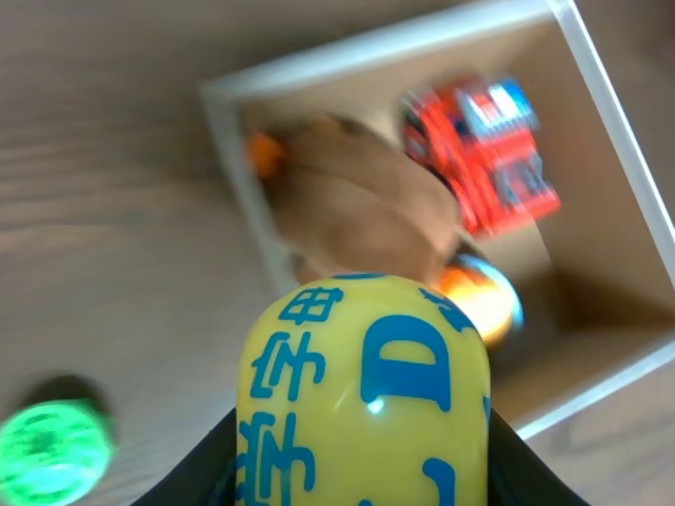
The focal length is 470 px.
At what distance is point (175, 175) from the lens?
28.8 centimetres

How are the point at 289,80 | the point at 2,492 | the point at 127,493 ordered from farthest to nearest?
the point at 127,493
the point at 2,492
the point at 289,80

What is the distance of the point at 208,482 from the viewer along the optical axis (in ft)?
0.21

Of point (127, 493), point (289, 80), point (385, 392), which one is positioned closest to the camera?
point (385, 392)

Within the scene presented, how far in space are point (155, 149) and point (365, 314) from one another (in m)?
0.26

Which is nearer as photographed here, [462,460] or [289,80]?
[462,460]

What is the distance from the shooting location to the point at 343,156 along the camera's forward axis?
22.3 centimetres

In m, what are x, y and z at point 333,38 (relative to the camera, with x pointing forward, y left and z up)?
(0.317, 0.002, 0.145)

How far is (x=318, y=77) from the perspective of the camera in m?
0.21

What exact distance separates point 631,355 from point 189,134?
0.909 feet

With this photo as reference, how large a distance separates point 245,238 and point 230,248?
1.1 centimetres

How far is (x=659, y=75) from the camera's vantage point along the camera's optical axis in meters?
0.36

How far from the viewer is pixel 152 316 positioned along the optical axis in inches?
10.85

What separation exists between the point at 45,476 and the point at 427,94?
0.29 meters

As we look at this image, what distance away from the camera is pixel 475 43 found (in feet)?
0.81

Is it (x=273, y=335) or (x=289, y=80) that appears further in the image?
(x=289, y=80)

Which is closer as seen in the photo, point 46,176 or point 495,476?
point 495,476

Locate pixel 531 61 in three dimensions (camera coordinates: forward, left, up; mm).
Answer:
(256, -108, 107)

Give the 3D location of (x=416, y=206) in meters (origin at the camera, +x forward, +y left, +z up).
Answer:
(0.222, -0.037, 0.022)

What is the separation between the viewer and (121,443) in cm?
26.5

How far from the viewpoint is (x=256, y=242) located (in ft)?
0.95

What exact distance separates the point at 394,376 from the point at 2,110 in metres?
0.31

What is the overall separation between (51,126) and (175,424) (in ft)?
0.62
